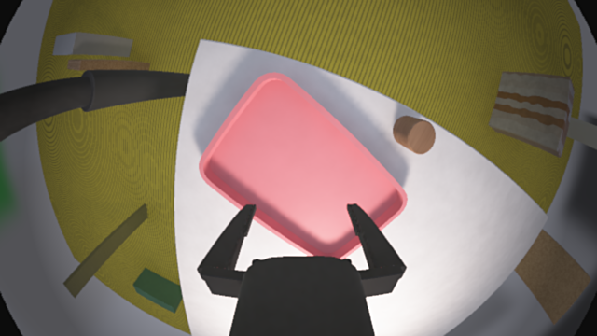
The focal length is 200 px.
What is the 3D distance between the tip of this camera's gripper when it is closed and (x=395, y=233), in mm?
270

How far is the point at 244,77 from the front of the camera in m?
0.244

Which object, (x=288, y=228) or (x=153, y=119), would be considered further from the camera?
(x=153, y=119)

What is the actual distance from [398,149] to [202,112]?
0.961 ft

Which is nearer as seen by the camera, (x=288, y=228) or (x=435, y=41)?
(x=288, y=228)

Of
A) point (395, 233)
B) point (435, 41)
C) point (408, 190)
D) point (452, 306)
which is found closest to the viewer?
point (408, 190)

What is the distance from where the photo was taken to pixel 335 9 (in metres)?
0.926

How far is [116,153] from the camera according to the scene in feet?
4.268

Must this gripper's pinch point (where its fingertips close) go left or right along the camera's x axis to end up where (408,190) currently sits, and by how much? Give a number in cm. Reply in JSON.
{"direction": "right", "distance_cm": 18.0}

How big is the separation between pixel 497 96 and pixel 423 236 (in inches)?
67.92

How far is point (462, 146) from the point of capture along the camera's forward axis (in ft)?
0.865

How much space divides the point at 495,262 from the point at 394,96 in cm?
105.7

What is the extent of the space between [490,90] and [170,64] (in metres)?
2.427

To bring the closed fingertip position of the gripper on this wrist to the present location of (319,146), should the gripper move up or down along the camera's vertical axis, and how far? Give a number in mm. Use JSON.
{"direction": "up", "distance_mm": 57}

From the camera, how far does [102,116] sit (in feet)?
3.865

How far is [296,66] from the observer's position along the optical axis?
0.238 metres

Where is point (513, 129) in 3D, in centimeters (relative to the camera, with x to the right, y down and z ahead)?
(156.7, -28.2, 83.4)

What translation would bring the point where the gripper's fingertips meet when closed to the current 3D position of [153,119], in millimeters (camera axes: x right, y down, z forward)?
(-1082, -393, 1049)

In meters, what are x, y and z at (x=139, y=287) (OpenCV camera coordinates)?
(-1.903, 1.432, 1.579)

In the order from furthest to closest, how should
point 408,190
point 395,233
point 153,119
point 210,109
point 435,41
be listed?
point 153,119 > point 435,41 > point 395,233 > point 408,190 > point 210,109

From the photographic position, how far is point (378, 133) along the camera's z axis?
265 millimetres

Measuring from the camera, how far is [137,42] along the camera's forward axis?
971 millimetres

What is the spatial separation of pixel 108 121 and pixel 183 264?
1785mm

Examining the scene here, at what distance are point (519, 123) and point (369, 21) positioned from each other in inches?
51.13

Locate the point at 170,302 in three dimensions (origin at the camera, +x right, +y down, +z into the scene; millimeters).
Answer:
(-1479, 1566, 1628)

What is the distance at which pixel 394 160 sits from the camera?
0.278m

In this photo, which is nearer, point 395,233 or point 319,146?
point 319,146
